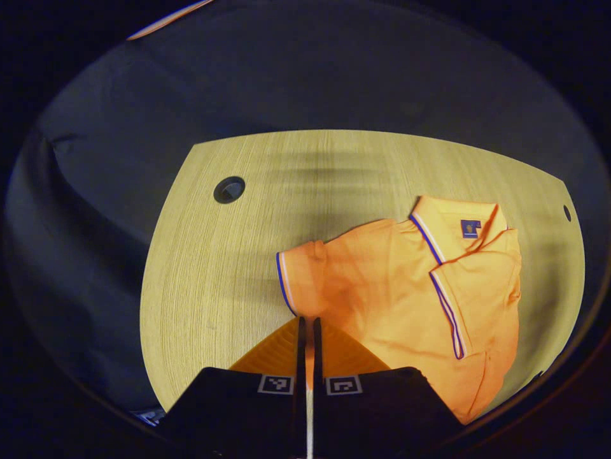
Distance from camera to the pale wooden desk at <232, 280>: does it exceed 400 mm? (yes/no)

no

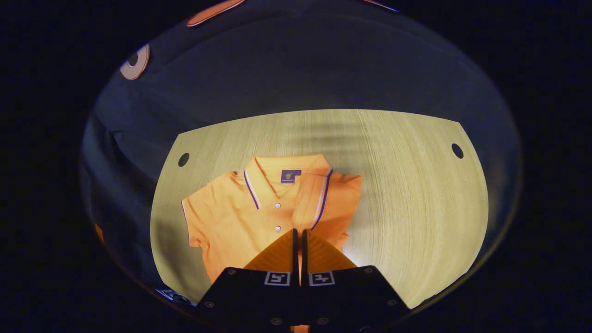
Distance from camera to the wooden table at <407, 203>: does it exceed 500 mm? (yes/no)

no

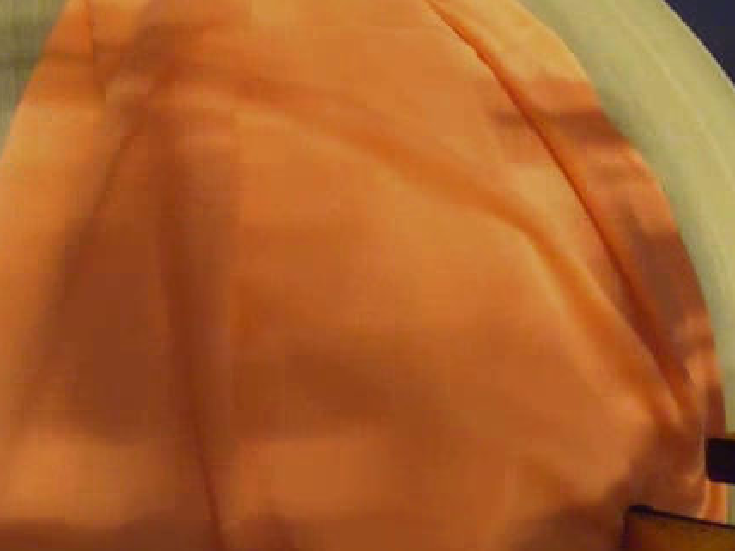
Distance from camera to the spot at pixel <519, 496>: does it exceed 300 mm? (yes/no)

no

